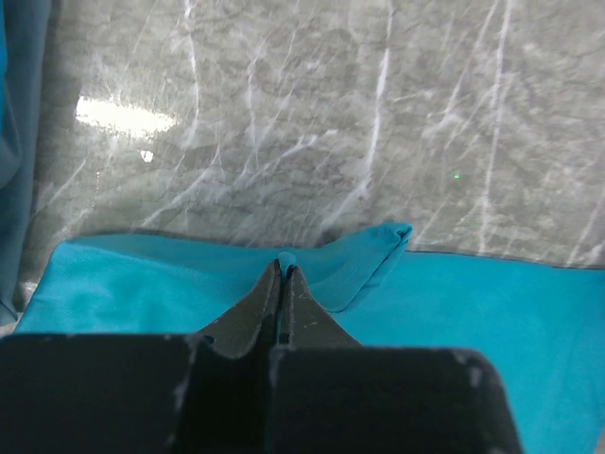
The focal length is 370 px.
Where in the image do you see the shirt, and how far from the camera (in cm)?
[364, 270], 25.3 cm

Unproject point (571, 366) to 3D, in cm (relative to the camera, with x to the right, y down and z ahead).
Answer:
(28.2, 14.3, 38.2)

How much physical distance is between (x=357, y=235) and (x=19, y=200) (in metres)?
0.21

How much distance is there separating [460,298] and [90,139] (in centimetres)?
29.8

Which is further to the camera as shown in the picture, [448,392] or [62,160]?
[62,160]

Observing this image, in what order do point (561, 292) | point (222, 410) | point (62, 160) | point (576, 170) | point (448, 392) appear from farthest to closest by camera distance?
point (561, 292) → point (576, 170) → point (62, 160) → point (222, 410) → point (448, 392)

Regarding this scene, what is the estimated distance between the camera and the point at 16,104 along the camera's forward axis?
182 millimetres

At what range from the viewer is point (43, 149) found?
0.20m

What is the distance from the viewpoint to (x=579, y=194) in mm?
335

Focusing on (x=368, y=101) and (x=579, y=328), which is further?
(x=579, y=328)

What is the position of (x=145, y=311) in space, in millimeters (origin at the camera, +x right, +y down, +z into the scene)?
(-100, 53, 236)

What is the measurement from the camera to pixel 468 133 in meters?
0.28

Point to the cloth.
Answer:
(285, 260)

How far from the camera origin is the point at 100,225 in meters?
0.22

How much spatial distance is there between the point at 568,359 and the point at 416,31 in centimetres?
35.7

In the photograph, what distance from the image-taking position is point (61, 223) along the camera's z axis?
8.47 inches

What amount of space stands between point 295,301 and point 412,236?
0.21 metres

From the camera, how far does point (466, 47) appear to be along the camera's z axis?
0.27 metres

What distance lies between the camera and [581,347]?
0.38 meters
